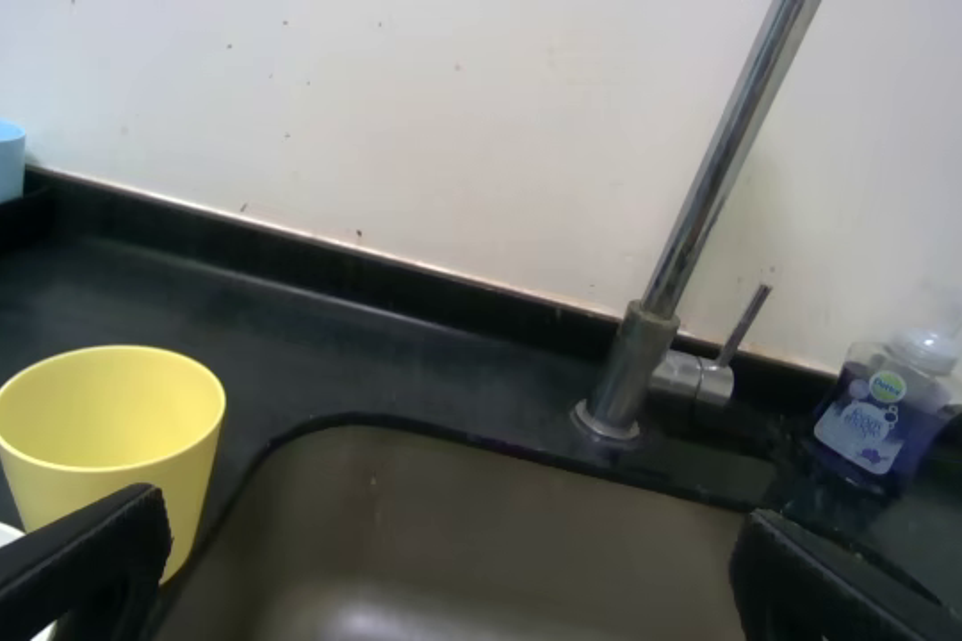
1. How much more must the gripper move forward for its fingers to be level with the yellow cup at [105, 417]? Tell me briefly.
13.7 centimeters ahead.
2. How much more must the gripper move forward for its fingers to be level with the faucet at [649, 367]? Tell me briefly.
25.5 centimeters ahead.
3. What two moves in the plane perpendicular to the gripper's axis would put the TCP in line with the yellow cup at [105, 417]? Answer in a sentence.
It's 16.0 centimeters left and 8.8 centimeters down in the gripper's frame.
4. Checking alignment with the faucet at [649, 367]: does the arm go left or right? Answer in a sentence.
I'd say right.
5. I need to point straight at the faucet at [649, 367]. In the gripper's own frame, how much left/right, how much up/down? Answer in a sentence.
To line the gripper up with the faucet at [649, 367] in its own frame, it should move 12.7 centimeters right and 13.3 centimeters down.
